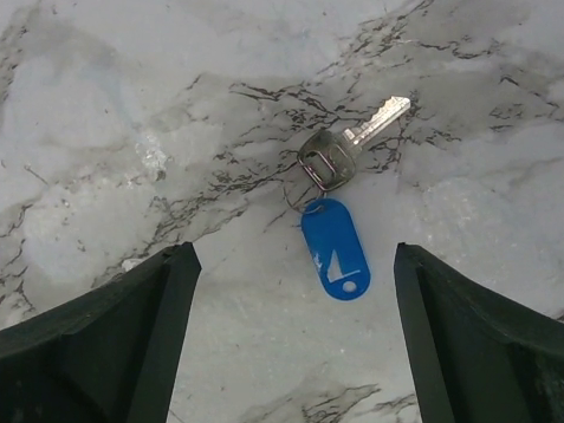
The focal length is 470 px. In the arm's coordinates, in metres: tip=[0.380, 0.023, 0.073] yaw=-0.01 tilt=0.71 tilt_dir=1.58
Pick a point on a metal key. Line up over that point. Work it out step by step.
Metal key: at (328, 155)
Spot straight below the gripper: (299, 222)
Offset right in the picture ≈ 0.013 m
Offset up in the picture ≈ 0.029 m
Picture right, in the arm's axes = (cos(yaw), sin(yaw)) = (cos(-0.01), sin(-0.01)) = (1.000, -0.010)
Picture up, in the arm's axes = (-sin(yaw), cos(yaw)) = (0.010, 1.000)
Move = offset right × picture right + offset up × picture up = 0.013 × (1.000, -0.010) + 0.029 × (0.010, 1.000) = (0.013, 0.029) m
New position = tip + move = (0.380, 0.023) + (0.013, 0.029) = (0.393, 0.052) m
Distance to move = √(0.013² + 0.029²) = 0.032 m
Lined up already (within 0.02 m)? 0.032 ≥ 0.02, so no
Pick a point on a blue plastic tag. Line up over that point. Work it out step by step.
Blue plastic tag: at (328, 228)
Spot straight below the gripper: (299, 222)
Offset right in the picture ≈ 0.013 m
Offset up in the picture ≈ -0.003 m
Picture right, in the arm's axes = (cos(yaw), sin(yaw)) = (cos(-0.01), sin(-0.01)) = (1.000, -0.010)
Picture up, in the arm's axes = (-sin(yaw), cos(yaw)) = (0.010, 1.000)
Move = offset right × picture right + offset up × picture up = 0.013 × (1.000, -0.010) + (-0.003) × (0.010, 1.000) = (0.013, -0.003) m
New position = tip + move = (0.380, 0.023) + (0.013, -0.003) = (0.393, 0.020) m
Distance to move = √(0.013² + (-0.003)²) = 0.013 m
Lined up already (within 0.02 m)? 0.013 < 0.02, so yes
